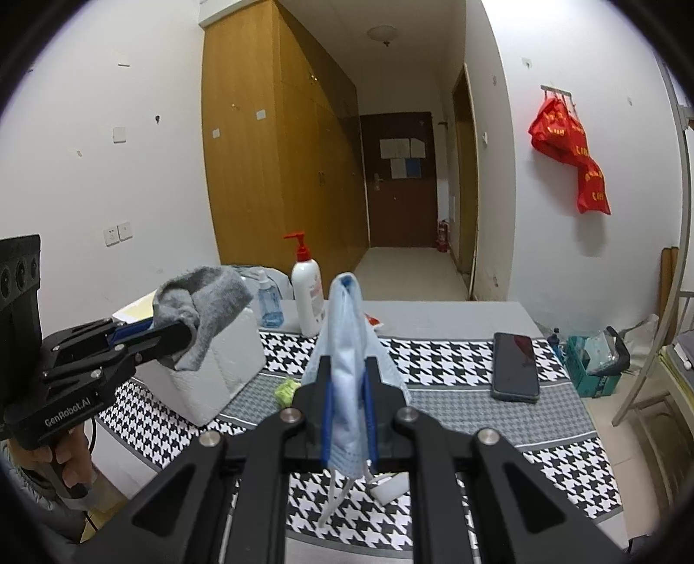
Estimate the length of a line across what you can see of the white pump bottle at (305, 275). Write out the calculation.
Physical size ~ 19.9 cm
Edges: (299, 233), (314, 335)
Apparent size = sqrt((314 - 299)**2 + (335 - 233)**2) = 103 px
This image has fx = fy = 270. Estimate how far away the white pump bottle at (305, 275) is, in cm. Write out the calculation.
Depth = focal length * physical size / apparent size = 270 * 19.9 / 103 = 52.2 cm
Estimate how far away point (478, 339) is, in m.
0.449
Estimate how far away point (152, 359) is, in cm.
12.6
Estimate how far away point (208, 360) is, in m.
0.318
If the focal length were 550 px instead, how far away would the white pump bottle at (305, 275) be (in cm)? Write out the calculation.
Depth = focal length * physical size / apparent size = 550 * 19.9 / 103 = 106.3 cm
